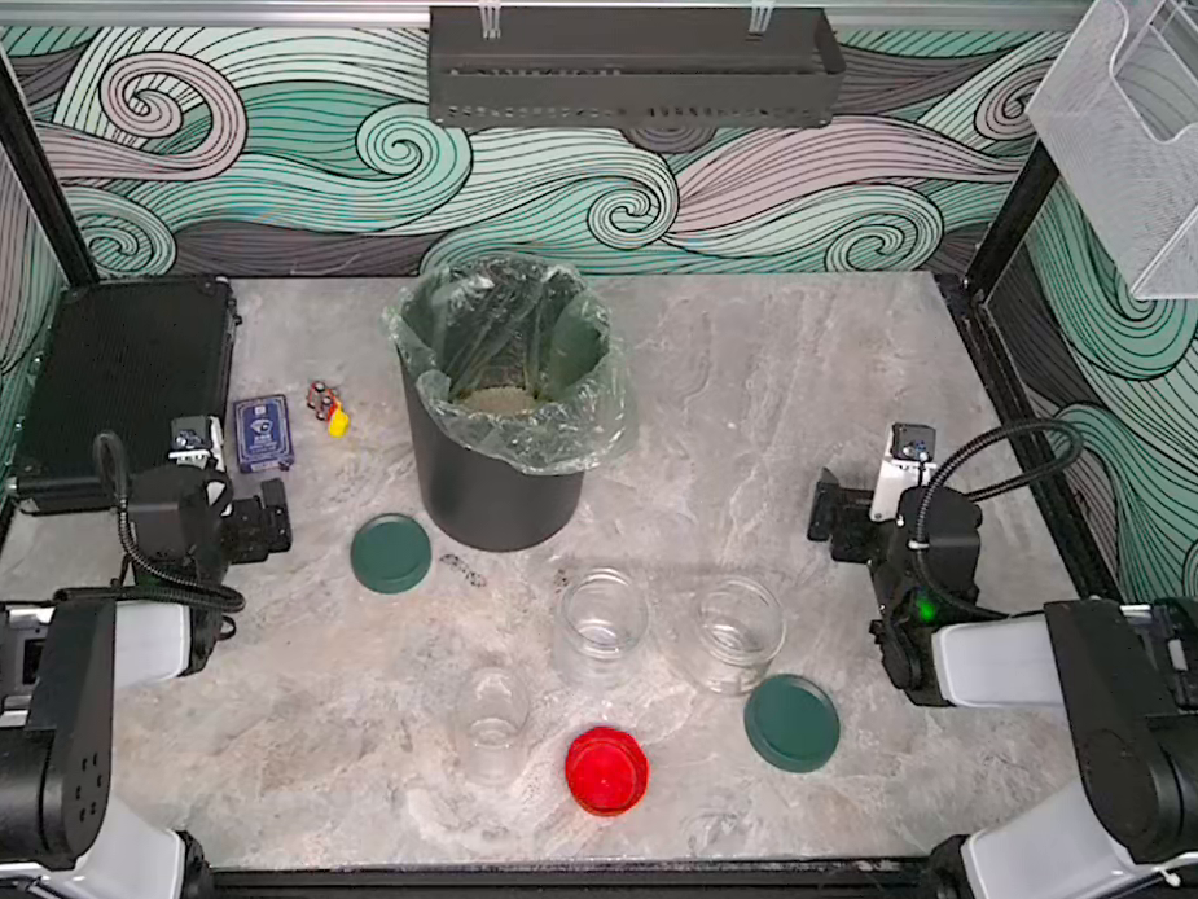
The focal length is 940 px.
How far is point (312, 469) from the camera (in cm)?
105.5
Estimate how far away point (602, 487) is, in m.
1.036
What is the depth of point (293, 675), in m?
0.901
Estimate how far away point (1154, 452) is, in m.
0.970
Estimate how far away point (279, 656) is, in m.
0.914
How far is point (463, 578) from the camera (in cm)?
96.6
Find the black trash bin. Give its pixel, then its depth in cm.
(475, 496), 96.0 cm
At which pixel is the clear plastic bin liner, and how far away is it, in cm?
(518, 363), 100.9 cm
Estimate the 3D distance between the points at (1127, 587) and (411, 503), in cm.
76.8
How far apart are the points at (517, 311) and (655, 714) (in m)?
0.403
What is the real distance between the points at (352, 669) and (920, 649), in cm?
50.2
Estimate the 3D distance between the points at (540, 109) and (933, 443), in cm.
53.9
